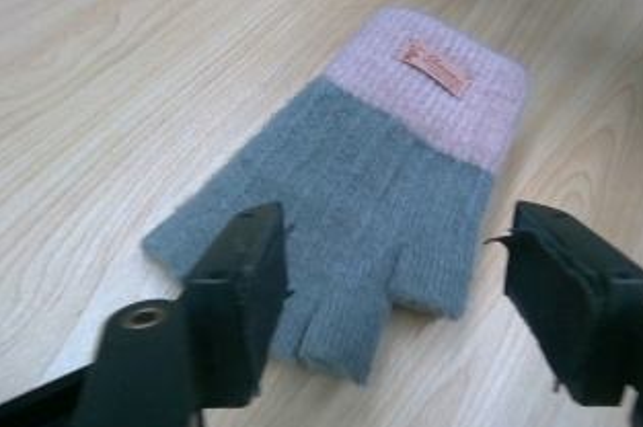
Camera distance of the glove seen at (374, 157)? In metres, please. ~0.194 metres
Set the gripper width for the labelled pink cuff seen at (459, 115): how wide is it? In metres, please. ~0.047 metres
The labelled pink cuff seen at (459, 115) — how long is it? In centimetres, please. ~8.1 centimetres
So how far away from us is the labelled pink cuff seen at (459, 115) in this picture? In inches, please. ~7.4 inches
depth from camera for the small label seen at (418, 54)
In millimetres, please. ~187 millimetres
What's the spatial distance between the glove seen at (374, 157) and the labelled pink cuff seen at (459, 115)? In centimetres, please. ~3.9 centimetres
